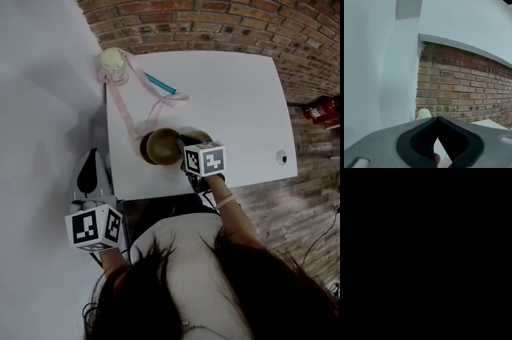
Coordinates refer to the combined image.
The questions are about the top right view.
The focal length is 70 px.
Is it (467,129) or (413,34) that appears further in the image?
(413,34)

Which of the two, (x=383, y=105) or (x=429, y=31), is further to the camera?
(x=429, y=31)

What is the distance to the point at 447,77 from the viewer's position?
56.6 cm

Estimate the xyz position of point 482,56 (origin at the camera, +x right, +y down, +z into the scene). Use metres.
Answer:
(0.569, -0.291, 0.595)

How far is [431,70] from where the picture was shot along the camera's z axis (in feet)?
1.824

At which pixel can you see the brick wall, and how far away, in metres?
(476, 90), 0.591 metres

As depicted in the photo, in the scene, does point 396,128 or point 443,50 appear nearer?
point 396,128

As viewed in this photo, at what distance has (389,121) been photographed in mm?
343

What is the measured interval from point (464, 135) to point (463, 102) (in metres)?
0.605

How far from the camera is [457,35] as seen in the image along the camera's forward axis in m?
0.408

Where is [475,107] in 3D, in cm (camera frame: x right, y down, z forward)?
(46.2, 24.1, 59.2)

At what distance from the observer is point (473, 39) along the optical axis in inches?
16.56

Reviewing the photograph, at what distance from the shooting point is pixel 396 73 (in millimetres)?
344

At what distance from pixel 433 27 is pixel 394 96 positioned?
474 mm

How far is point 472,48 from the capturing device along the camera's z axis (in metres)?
0.462

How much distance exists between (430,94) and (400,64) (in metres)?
0.316

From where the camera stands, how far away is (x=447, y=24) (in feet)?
1.309

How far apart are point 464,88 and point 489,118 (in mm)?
535
